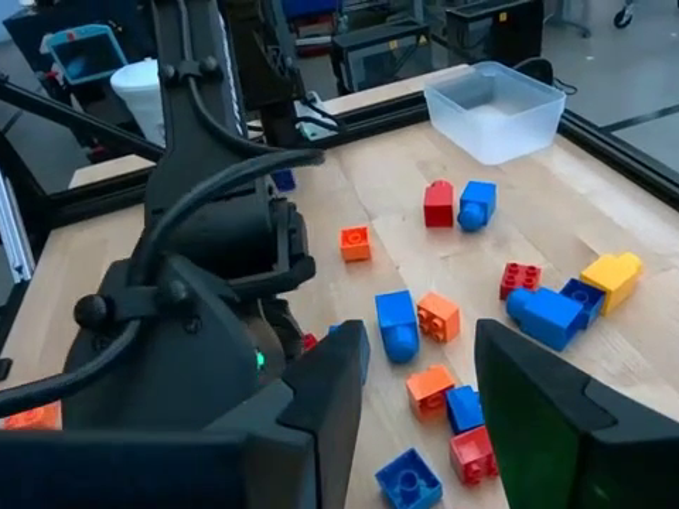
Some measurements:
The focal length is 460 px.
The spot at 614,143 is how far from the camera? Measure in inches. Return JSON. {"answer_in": 21.3}
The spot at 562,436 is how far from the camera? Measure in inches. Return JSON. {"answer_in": 2.4}
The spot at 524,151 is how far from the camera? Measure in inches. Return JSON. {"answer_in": 23.3}
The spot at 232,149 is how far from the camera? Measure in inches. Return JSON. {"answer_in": 9.8}
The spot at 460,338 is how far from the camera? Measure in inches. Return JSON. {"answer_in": 15.6}
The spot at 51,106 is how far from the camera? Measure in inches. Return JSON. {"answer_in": 23.2}
